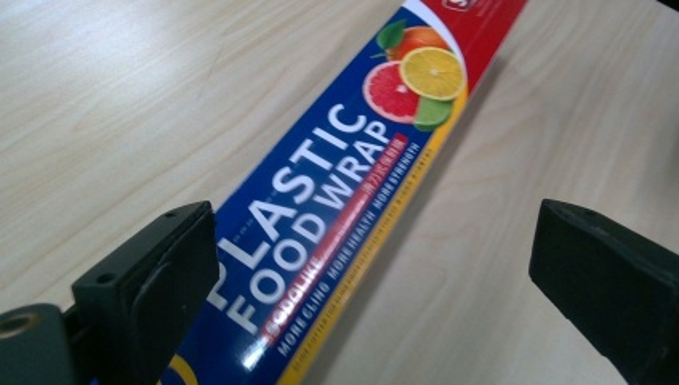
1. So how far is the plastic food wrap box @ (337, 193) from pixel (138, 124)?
~11.8 cm
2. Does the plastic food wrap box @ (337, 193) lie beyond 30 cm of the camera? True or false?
false
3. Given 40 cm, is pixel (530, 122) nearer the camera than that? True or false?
true
